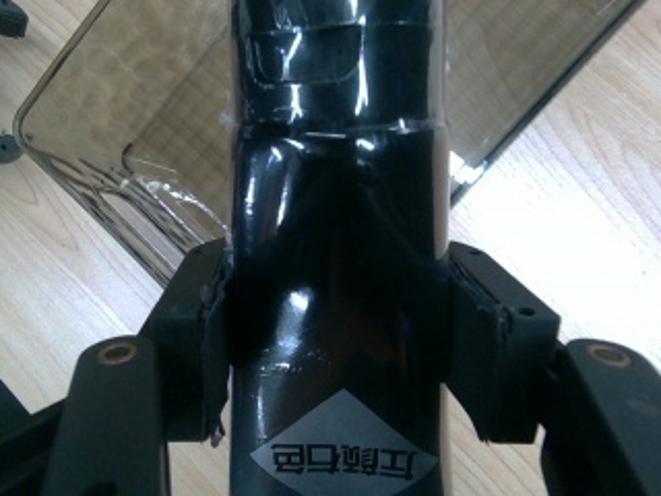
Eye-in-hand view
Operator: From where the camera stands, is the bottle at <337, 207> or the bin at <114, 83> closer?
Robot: bottle
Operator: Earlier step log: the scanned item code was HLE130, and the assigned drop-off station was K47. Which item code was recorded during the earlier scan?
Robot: HLE130
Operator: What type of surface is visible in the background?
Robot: The background shows a light-coloured surface with a wood-grain pattern.
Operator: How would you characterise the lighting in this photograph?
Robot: The lighting is bright, producing white reflections on the glossy surfaces and a strong glare on the right.
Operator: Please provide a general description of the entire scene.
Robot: A black gripper holds a glossy black cylindrical item, which appears to be wrapped in clear plastic and bears a grey diamond-shaped label with dark characters. Behind it, a transparent, brown-tinted container rests on a light wood-grain floor. Parts of dark objects are visible at the left edge of the view.
